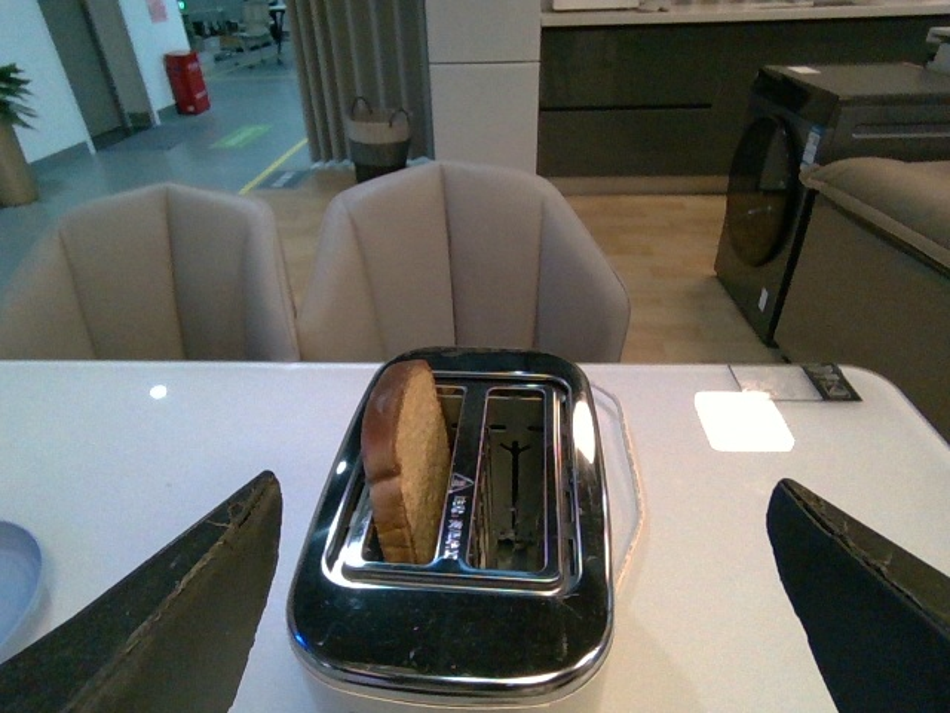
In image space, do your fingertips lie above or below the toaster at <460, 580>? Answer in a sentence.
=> The fingertips appear above the toaster at <460, 580> in the photo.
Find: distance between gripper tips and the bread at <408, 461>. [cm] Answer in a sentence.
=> The separation between the fingertips and the bread at <408, 461> measures 20.4 cm.
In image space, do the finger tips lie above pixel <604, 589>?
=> Yes.
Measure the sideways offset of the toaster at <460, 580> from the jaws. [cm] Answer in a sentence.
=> In the left-right direction, the toaster at <460, 580> is displaced from the claw by 1.5 cm left.
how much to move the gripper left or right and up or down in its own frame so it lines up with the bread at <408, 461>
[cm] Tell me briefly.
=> It's 4.2 cm left and 12.2 cm down.
